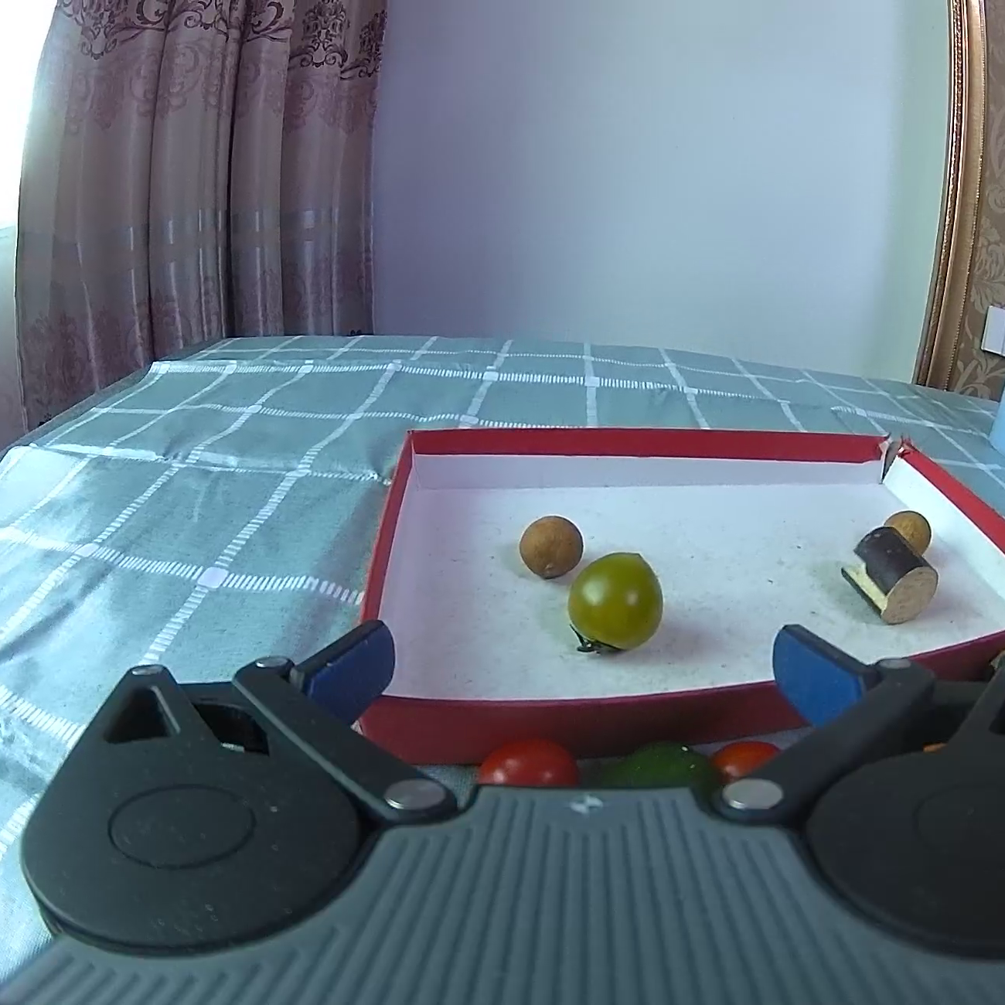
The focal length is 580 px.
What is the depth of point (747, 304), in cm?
109.4
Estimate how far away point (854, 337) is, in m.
1.059
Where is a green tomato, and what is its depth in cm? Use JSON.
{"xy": [616, 591], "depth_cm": 20.0}
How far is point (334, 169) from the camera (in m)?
1.049
